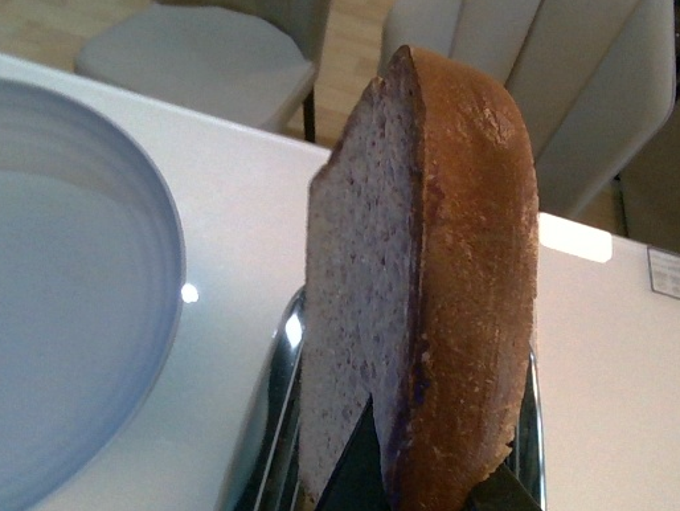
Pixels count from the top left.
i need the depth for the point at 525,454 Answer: 26.6 cm
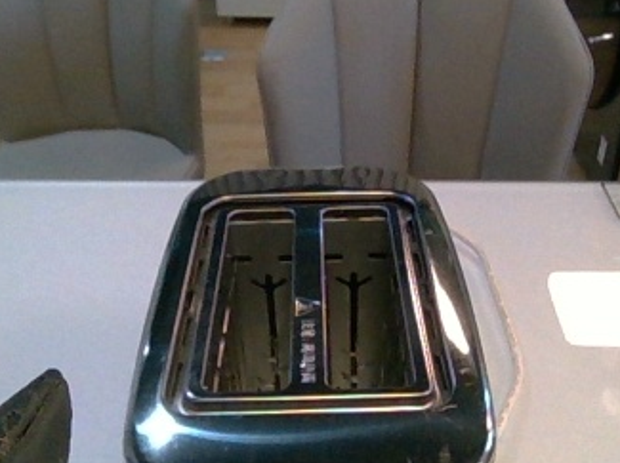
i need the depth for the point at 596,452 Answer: 52.3 cm
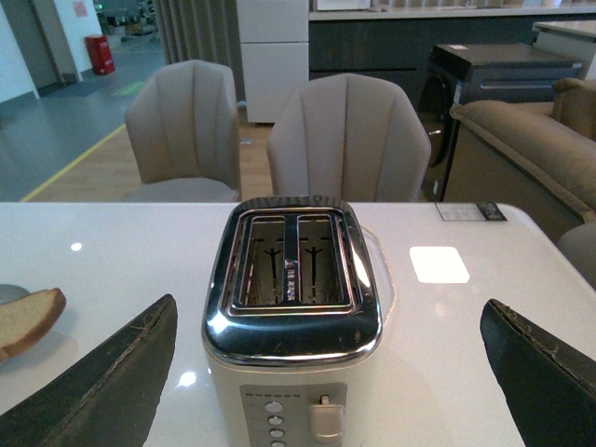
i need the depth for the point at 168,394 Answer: 45.1 cm
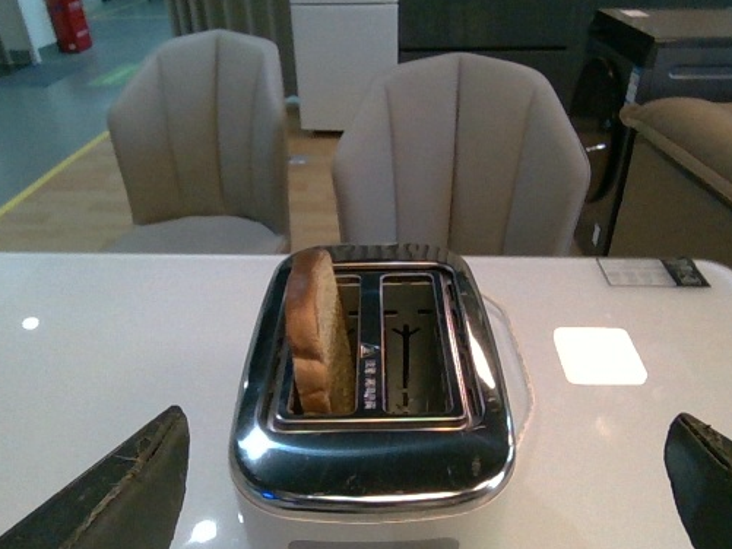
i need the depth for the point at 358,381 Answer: 33.4 cm
